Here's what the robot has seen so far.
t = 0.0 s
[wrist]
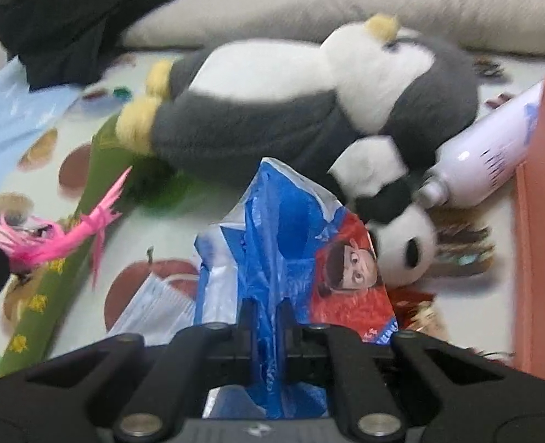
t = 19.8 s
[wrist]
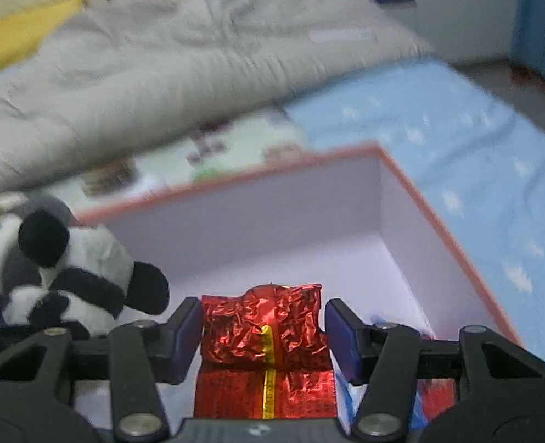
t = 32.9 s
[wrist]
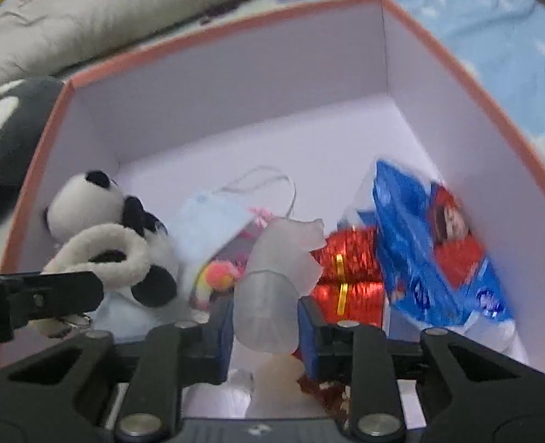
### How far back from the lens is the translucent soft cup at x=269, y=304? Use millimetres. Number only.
140

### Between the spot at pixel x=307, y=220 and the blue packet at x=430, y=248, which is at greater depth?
spot at pixel x=307, y=220

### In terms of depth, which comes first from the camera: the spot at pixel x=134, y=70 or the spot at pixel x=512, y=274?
spot at pixel x=512, y=274

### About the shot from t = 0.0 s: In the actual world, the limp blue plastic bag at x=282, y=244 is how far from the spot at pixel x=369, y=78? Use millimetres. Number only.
202

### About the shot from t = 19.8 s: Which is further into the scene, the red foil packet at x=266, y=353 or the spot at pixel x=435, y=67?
spot at pixel x=435, y=67

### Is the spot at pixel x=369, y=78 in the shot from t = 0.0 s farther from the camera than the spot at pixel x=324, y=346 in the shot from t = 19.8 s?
yes

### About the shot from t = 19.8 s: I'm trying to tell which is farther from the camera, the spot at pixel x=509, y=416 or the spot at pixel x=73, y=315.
spot at pixel x=73, y=315

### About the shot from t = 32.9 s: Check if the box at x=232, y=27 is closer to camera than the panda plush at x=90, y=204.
no

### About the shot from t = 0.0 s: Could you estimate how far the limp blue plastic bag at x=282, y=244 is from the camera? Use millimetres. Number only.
161

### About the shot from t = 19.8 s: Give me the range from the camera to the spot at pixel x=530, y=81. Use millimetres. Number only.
1819

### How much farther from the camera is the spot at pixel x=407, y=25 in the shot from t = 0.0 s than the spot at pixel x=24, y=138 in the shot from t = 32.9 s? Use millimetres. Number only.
110

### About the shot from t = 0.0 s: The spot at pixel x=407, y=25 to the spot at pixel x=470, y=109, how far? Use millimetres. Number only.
233

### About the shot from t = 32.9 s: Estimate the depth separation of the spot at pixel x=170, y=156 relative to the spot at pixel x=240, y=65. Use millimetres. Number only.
54

